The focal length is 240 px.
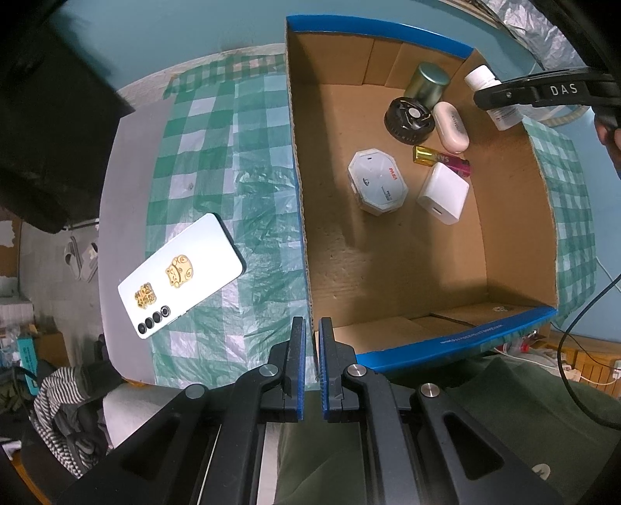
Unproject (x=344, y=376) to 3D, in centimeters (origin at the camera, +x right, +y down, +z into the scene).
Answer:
(1.3, 4.1, 7.7)

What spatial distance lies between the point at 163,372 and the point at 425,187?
35.8 centimetres

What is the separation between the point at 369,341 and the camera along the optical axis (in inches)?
6.49

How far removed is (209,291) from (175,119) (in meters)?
0.23

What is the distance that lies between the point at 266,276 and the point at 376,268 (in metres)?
0.11

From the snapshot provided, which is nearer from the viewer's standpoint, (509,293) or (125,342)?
(509,293)

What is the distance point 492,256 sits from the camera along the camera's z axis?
21.9 centimetres

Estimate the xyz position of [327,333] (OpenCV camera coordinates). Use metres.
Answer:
(0.008, 0.033, 0.105)

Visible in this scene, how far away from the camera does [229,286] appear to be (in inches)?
8.93

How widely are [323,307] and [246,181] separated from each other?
0.492ft

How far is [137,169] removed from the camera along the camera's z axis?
23.4cm

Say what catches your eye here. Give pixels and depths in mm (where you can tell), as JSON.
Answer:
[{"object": "checked cloth", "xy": [233, 136], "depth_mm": 237}, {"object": "cardboard box", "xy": [516, 218]}, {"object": "bench", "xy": [128, 163], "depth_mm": 234}, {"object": "white phone", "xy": [181, 276], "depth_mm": 222}]

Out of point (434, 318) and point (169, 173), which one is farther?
point (169, 173)

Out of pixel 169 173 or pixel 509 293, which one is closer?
pixel 509 293

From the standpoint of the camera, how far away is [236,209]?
0.759 feet

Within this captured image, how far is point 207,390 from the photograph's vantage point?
2.70 inches

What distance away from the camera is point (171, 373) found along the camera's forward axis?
0.22 metres

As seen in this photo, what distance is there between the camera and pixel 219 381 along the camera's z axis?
0.22 meters
